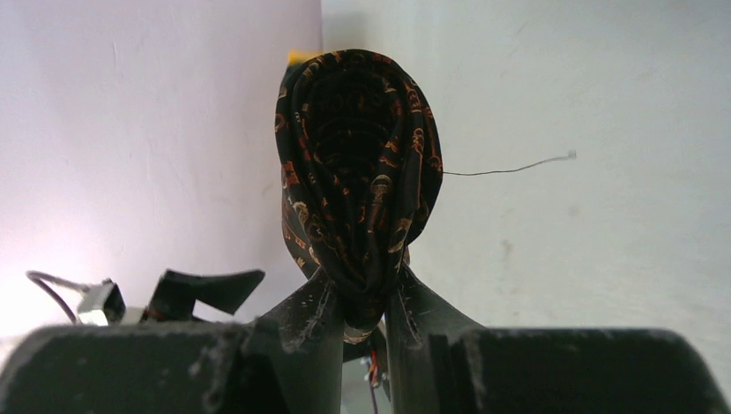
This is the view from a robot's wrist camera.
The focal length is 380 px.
How far away from the viewer does the point at (153,225) sit?
74.3 centimeters
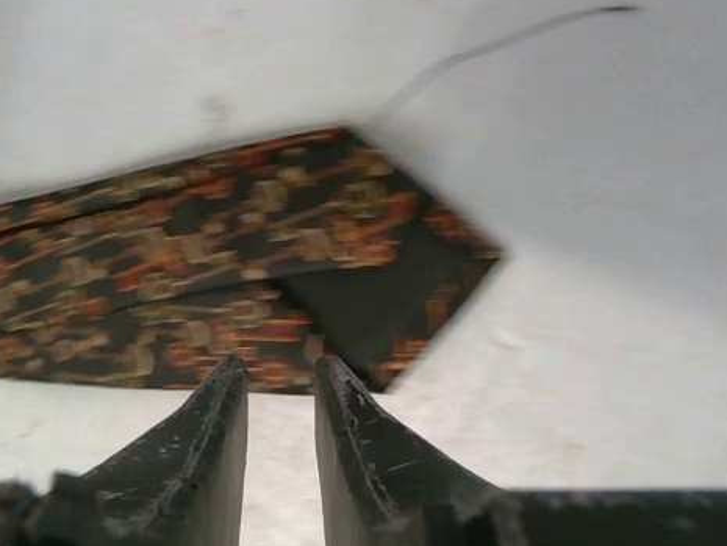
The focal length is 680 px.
How far away from the viewer does the point at (469,0) sit?
18.1 centimeters
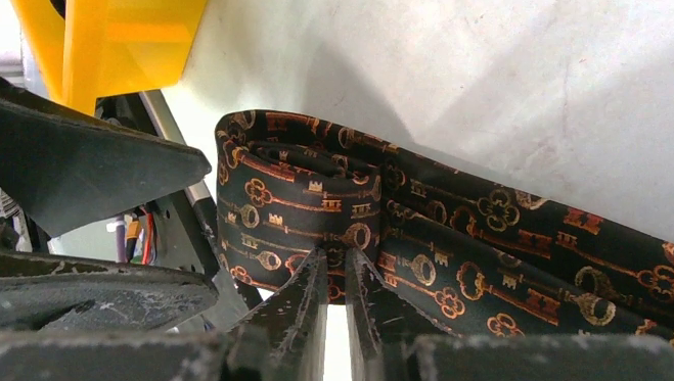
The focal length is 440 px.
How far away from the viewer does the point at (493,204) sit?
12.1 centimeters
